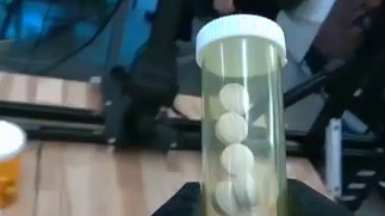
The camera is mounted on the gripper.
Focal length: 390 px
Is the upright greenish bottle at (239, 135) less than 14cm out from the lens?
yep

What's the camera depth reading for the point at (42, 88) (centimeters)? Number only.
74.6

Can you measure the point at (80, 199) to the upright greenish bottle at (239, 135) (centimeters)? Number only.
50.1

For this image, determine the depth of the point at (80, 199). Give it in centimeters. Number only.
55.2

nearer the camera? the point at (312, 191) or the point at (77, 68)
point at (312, 191)

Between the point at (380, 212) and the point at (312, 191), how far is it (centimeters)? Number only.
237.5

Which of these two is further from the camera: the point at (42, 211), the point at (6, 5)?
point at (6, 5)

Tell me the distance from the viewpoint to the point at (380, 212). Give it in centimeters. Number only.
214.2

